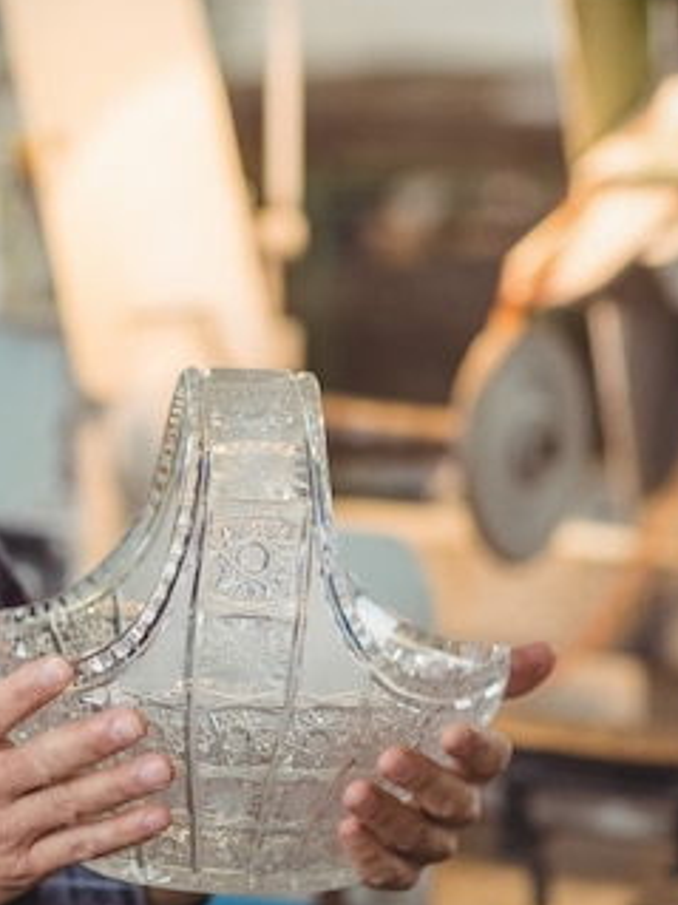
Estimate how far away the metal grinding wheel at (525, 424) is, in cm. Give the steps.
Edges: (558, 329), (499, 556)
Actual span ≈ 30.4 cm
Span in pixels = √((558 - 499)² + (556 - 329)²) = 235 px
Focal length ≈ 2560 px
Depth = focal length · actual span / span in pixels = 2560 · 30.4 / 235 = 331.2 cm
